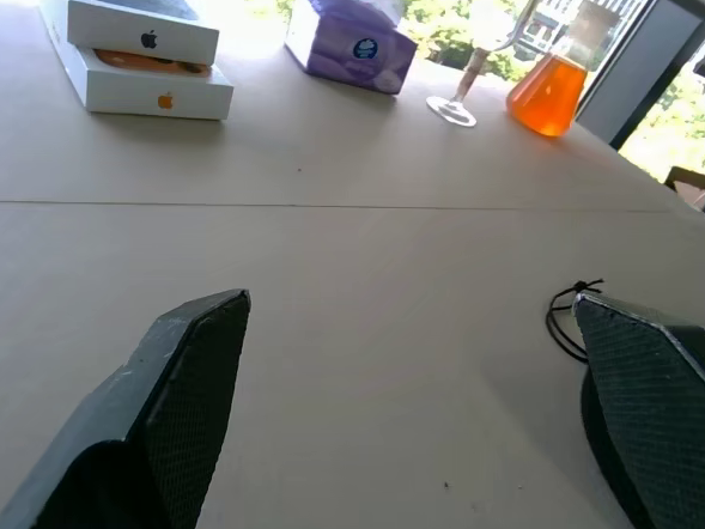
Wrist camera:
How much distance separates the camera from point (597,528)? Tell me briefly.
Roughly 18.9 centimetres.

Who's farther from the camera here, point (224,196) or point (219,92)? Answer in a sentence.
I think point (219,92).

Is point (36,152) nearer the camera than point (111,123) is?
yes

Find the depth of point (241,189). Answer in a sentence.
That's 29.1 centimetres.

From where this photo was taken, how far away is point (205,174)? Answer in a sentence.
It's about 29.0 centimetres away.

